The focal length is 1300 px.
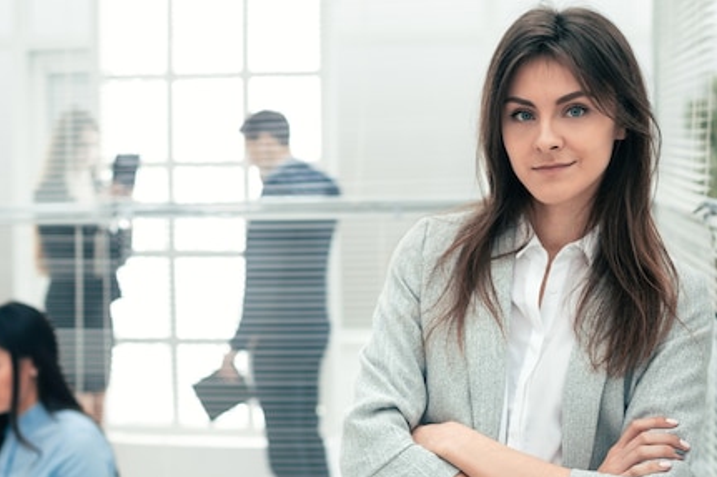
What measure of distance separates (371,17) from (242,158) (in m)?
0.42

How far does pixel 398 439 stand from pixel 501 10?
1517 millimetres

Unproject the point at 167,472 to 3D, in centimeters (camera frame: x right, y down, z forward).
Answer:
(-44, 53, 295)

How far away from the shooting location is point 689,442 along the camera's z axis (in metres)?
1.50

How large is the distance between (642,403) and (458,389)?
0.70 feet

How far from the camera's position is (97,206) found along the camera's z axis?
2899mm

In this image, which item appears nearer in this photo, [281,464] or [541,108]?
[541,108]

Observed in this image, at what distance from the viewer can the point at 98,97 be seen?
2.90m

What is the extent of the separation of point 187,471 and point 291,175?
2.34ft

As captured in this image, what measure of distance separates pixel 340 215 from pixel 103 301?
57cm

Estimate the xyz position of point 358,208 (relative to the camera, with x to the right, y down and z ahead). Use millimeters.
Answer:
(0, -66, 2852)

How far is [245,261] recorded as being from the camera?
2.88 metres

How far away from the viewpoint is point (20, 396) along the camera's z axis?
274 cm

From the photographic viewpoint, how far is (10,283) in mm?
2932

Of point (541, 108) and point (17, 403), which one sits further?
point (17, 403)

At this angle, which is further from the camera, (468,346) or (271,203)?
(271,203)

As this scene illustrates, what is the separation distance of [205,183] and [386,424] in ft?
4.75

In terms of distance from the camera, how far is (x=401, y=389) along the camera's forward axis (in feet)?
5.09

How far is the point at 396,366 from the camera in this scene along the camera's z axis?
1555 mm

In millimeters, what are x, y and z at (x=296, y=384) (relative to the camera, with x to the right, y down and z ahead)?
(-137, 326, 2895)

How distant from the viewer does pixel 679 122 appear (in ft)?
8.43
